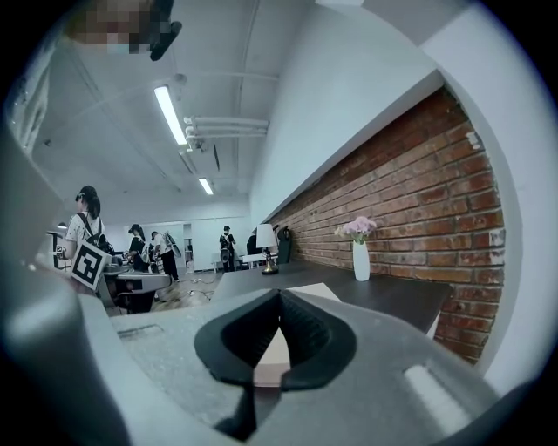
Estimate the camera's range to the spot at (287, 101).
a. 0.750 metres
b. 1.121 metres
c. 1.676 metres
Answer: b. 1.121 metres
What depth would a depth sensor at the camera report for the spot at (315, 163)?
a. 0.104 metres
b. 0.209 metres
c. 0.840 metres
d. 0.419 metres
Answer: c. 0.840 metres
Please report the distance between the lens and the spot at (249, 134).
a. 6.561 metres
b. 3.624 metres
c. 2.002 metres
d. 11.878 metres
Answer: c. 2.002 metres
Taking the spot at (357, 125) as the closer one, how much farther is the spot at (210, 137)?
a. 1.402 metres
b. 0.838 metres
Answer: a. 1.402 metres
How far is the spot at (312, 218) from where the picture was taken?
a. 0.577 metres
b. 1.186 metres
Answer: b. 1.186 metres
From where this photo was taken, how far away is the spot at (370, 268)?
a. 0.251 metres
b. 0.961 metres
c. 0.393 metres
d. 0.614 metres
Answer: d. 0.614 metres
